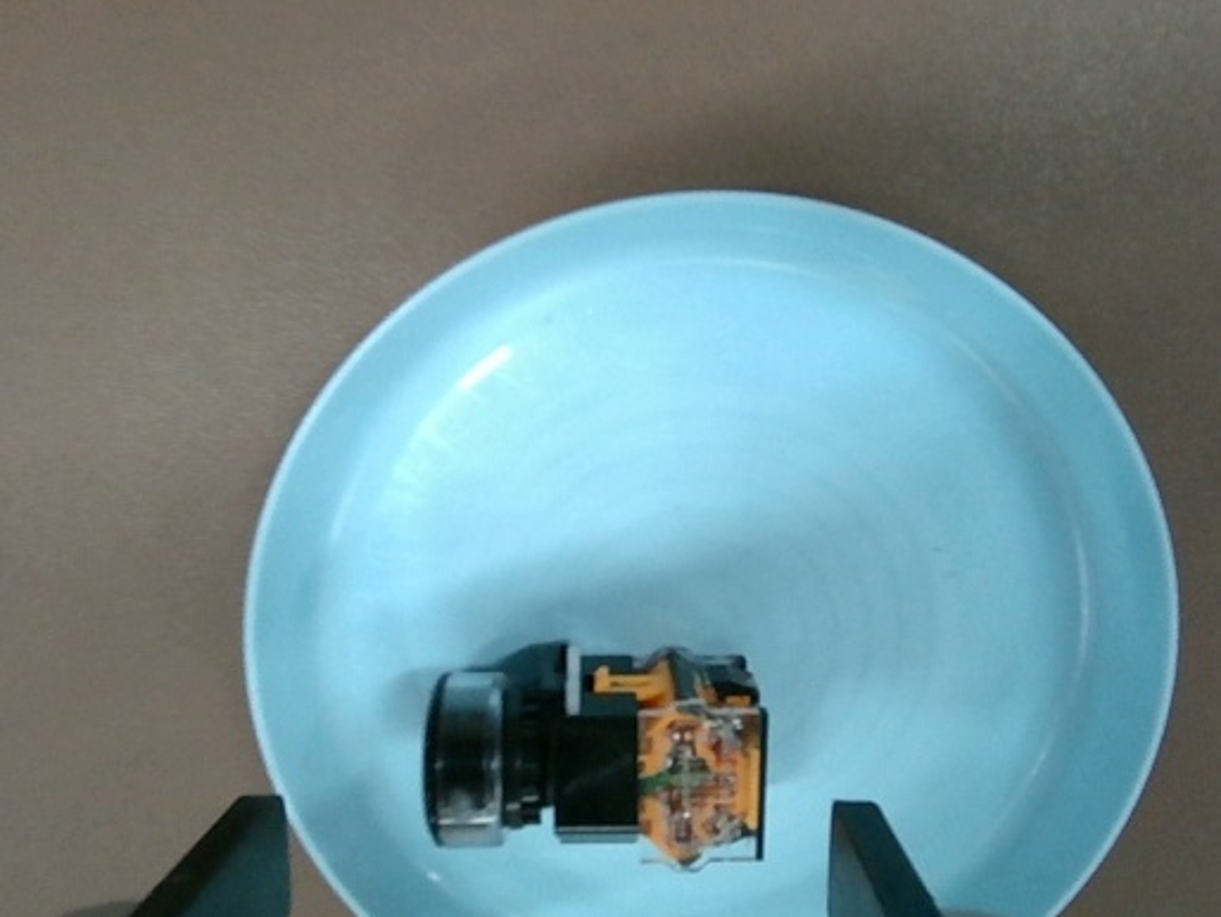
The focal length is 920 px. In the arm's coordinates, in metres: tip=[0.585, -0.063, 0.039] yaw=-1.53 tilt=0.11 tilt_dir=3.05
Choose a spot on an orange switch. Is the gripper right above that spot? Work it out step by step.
Orange switch: at (609, 754)
Going straight down, the gripper lands at: (562, 813)
Gap right in the picture ~ 0.008 m
Gap up in the picture ~ 0.012 m
Picture right, in the arm's axes = (cos(yaw), sin(yaw)) = (cos(-1.53), sin(-1.53)) = (0.041, -0.999)
Picture up, in the arm's axes = (-sin(yaw), cos(yaw)) = (0.999, 0.041)
Move = gap right * picture right + gap up * picture up = 0.008 * (0.041, -0.999) + 0.012 * (0.999, 0.041) = (0.012, -0.008) m
Goal = tip + move = (0.585, -0.063) + (0.012, -0.008) = (0.597, -0.071) m
Distance to move = sqrt(0.012**2 + (-0.008)**2) = 0.014 m
Lined up (within 0.02 m)? 0.014 < 0.02, so yes
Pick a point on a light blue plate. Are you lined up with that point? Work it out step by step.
Light blue plate: at (801, 421)
Going straight down, the gripper lands at: (562, 813)
Gap right in the picture ~ 0.048 m
Gap up in the picture ~ 0.072 m
Picture right, in the arm's axes = (cos(yaw), sin(yaw)) = (cos(-1.53), sin(-1.53)) = (0.041, -0.999)
Picture up, in the arm's axes = (-sin(yaw), cos(yaw)) = (0.999, 0.041)
Move = gap right * picture right + gap up * picture up = 0.048 * (0.041, -0.999) + 0.072 * (0.999, 0.041) = (0.074, -0.045) m
Goal = tip + move = (0.585, -0.063) + (0.074, -0.045) = (0.659, -0.108) m
Distance to move = sqrt(0.074**2 + (-0.045)**2) = 0.087 m
Lined up (within 0.02 m)? 0.087 >= 0.02, so no
